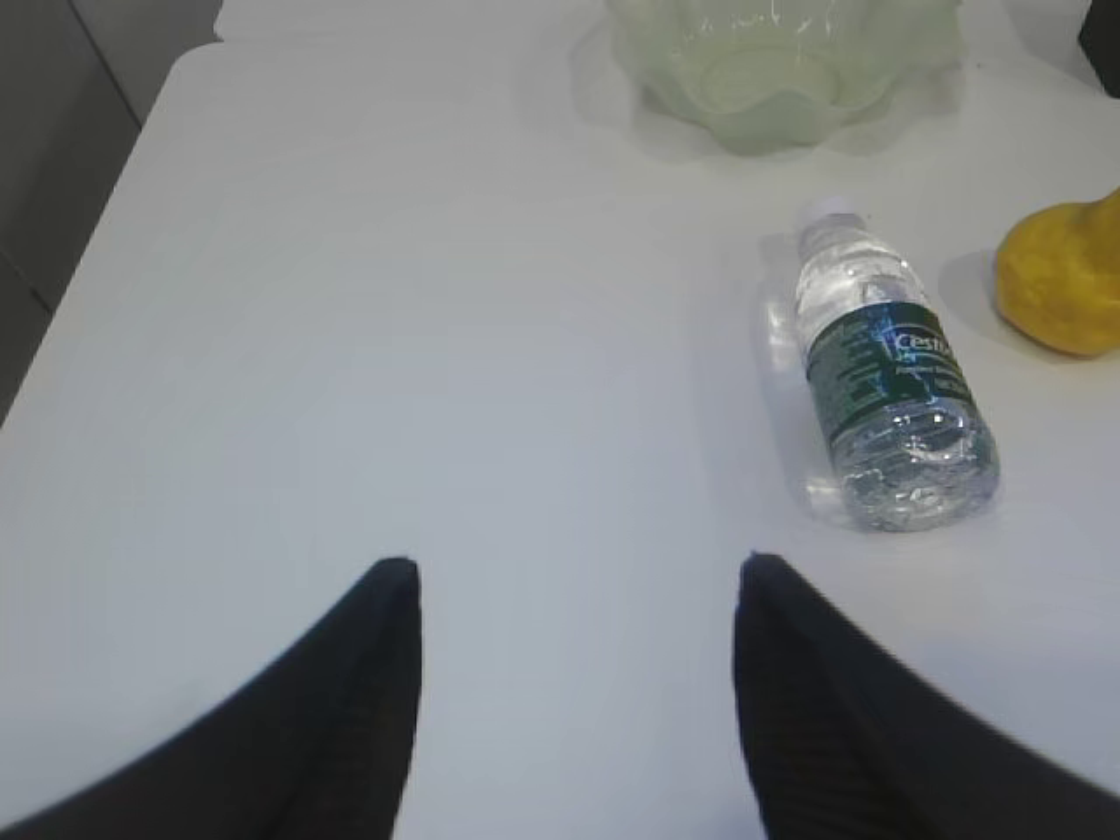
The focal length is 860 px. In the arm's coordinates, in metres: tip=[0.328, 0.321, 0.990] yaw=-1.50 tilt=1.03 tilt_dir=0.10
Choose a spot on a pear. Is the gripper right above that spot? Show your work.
Pear: pixel (1066, 273)
Spot straight below the gripper: below the image
Offset right in the image ~ 0.216 m
Offset up in the image ~ 0.238 m
Image right, in the arm's axes = (cos(yaw), sin(yaw)) = (cos(-1.50), sin(-1.50)) = (0.071, -0.997)
Image up, in the arm's axes = (-sin(yaw), cos(yaw)) = (0.997, 0.071)
Move = offset right * image right + offset up * image up = 0.216 * (0.071, -0.997) + 0.238 * (0.997, 0.071) = (0.253, -0.198) m
Goal = tip + move = (0.328, 0.321) + (0.253, -0.198) = (0.581, 0.123) m
Distance to move = sqrt(0.253**2 + (-0.198)**2) = 0.321 m
Lined up (within 0.02 m)? 0.321 >= 0.02, so no
